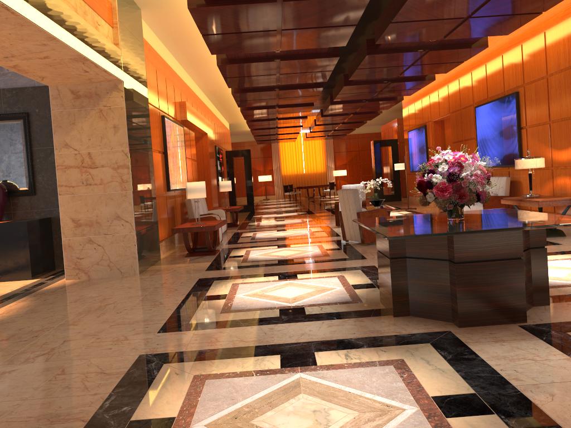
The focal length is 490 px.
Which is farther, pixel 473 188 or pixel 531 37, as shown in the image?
pixel 531 37

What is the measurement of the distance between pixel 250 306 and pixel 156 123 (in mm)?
5169

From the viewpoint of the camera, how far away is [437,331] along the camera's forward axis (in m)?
3.66

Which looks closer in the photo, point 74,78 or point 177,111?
point 74,78

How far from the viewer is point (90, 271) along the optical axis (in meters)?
6.98

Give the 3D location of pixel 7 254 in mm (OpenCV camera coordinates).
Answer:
(-4057, 878, 7211)

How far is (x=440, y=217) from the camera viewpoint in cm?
468

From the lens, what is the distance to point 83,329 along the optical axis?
14.5ft

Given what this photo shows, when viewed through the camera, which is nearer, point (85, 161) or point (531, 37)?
point (85, 161)

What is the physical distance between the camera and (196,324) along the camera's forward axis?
14.2 feet

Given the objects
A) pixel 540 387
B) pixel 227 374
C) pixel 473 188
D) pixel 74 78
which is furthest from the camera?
pixel 74 78

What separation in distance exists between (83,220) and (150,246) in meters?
1.13

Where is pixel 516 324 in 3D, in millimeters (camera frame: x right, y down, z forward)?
(1725, 976, 3697)

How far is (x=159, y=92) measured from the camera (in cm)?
934

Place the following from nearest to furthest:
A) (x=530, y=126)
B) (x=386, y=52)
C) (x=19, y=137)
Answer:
1. (x=19, y=137)
2. (x=386, y=52)
3. (x=530, y=126)

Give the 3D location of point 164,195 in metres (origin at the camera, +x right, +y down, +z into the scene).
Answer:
(-2.27, 0.02, 9.23)

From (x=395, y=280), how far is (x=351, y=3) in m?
3.59

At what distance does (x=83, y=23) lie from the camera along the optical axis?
18.2ft

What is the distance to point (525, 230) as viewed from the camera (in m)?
4.03

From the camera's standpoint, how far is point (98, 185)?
22.8 ft

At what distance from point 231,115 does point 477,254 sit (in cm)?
1878

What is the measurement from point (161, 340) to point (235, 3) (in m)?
3.89

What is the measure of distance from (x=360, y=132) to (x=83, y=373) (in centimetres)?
2915
